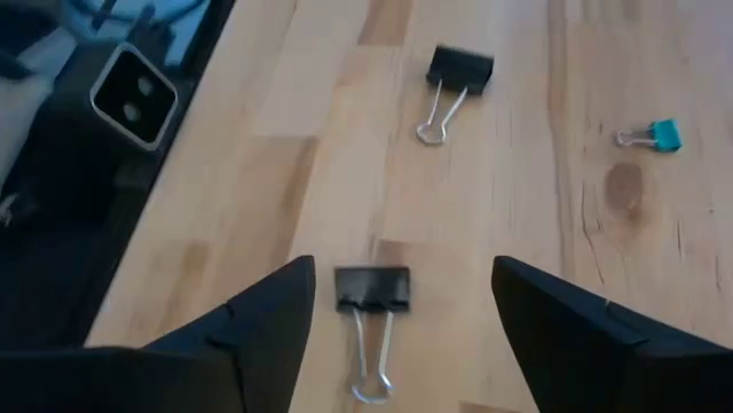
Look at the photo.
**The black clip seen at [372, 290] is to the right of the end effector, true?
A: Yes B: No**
B

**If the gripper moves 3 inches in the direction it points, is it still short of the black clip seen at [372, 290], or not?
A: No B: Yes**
A

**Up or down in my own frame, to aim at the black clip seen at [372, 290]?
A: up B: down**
B

